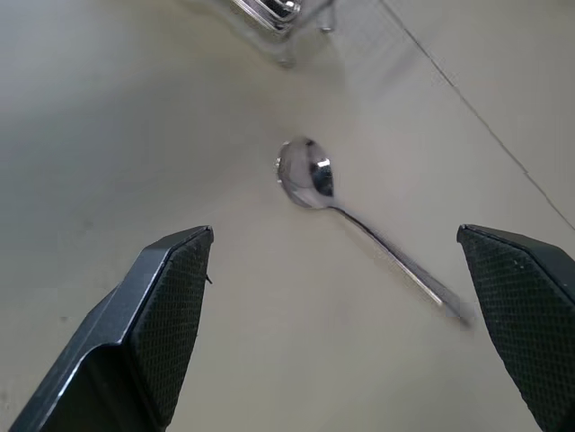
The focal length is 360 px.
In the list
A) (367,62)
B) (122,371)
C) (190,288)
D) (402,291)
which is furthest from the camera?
(367,62)

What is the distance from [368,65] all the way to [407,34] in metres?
0.076

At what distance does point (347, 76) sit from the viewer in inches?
11.94

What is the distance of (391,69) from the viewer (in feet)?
1.076

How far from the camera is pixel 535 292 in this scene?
0.231ft

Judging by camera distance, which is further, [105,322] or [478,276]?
[478,276]

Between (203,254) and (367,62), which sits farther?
(367,62)

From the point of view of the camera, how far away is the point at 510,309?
0.079m

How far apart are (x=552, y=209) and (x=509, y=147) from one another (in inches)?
2.81

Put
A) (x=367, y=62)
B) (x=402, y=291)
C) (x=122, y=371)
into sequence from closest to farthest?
1. (x=122, y=371)
2. (x=402, y=291)
3. (x=367, y=62)

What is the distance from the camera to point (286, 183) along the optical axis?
240mm

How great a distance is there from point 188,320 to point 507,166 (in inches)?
13.97

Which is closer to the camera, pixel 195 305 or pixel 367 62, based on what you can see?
pixel 195 305

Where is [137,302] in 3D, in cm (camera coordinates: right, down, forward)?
(-2.6, 1.6, 6.3)

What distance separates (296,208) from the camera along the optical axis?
0.235 m

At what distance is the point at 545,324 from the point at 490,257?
23 millimetres

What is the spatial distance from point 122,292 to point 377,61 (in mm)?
326

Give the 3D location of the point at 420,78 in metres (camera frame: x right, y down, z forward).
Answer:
(0.131, -0.132, 0.338)

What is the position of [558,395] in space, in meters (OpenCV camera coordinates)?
(0.051, 0.033, 0.065)

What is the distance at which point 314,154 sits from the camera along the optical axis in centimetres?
25.6

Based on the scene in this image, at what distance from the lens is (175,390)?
0.237 feet

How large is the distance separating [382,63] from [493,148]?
135mm

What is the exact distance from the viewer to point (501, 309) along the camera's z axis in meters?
0.083
